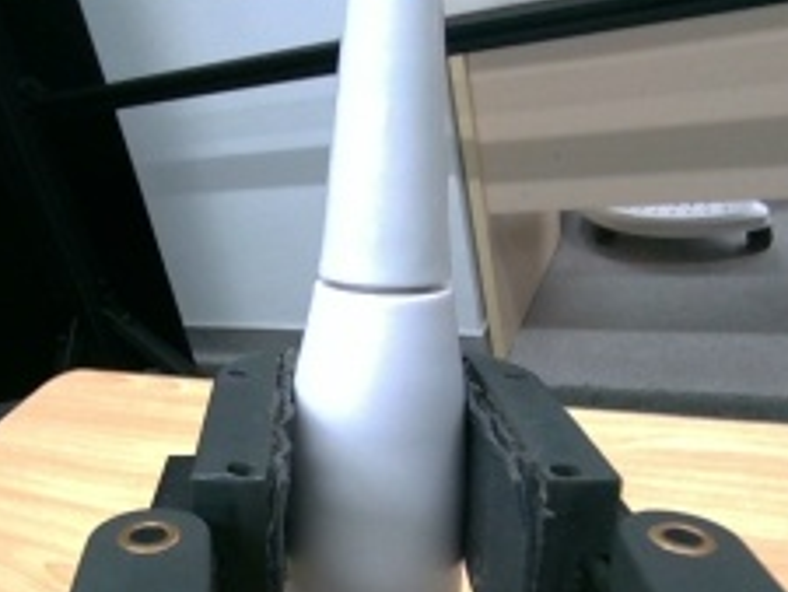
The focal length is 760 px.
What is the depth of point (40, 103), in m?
1.307
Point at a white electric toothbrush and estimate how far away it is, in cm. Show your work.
Pixel: (376, 443)
Endpoints: (300, 364), (461, 372)
Apparent size = sqrt((461 - 300)^2 + (372 - 364)^2) = 161 px
True size: about 2.0 cm
Distance = focal length * true size / apparent size = 760 * 2.0 / 161 = 9.4 cm
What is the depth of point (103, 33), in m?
1.548
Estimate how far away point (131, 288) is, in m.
1.609
